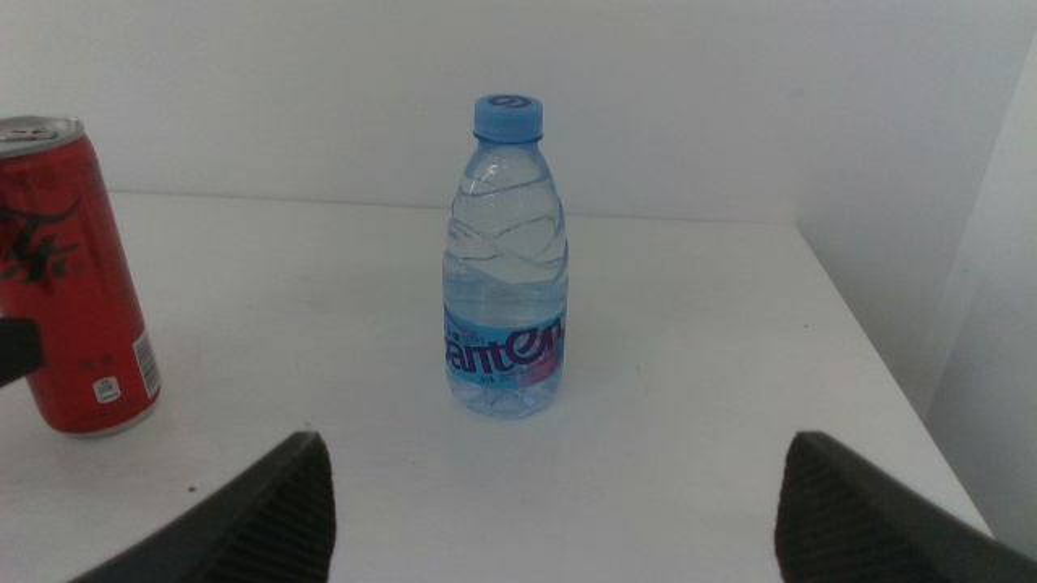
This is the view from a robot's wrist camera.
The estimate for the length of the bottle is 165 millimetres.
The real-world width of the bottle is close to 61 millimetres.
